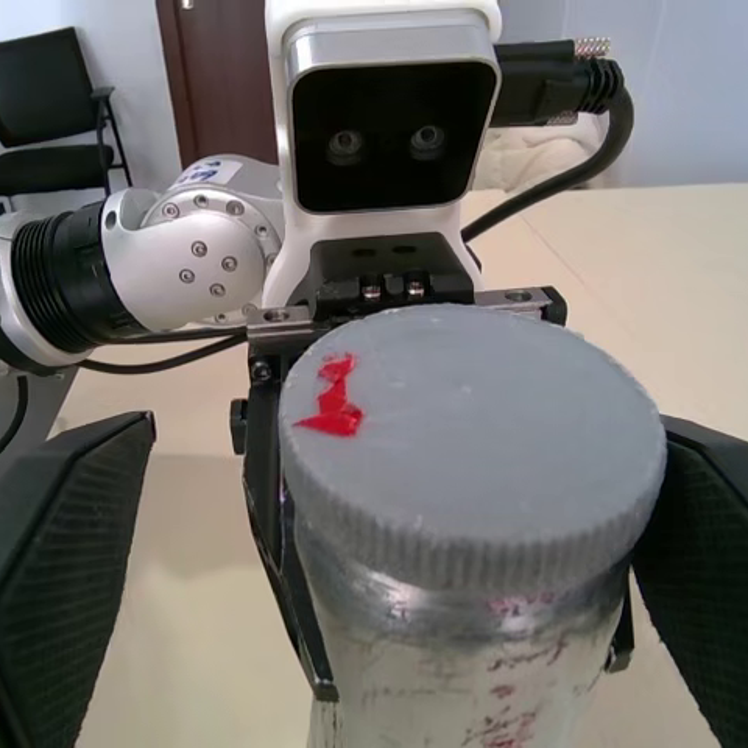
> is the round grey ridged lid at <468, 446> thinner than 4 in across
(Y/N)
Y
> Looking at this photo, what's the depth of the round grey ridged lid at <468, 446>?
2.8 in
